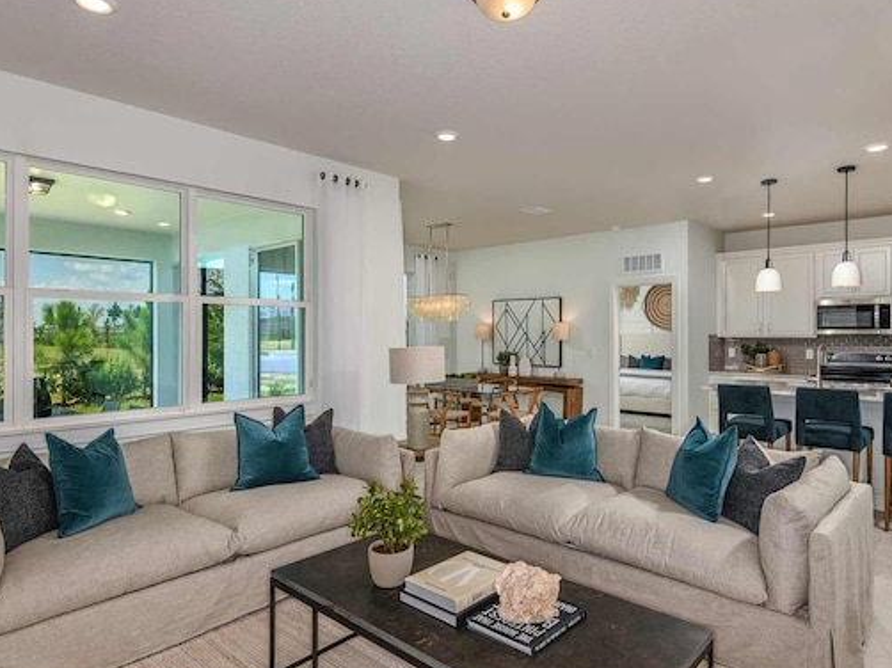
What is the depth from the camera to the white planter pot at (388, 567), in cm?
222.3
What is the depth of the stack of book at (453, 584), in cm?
208.8
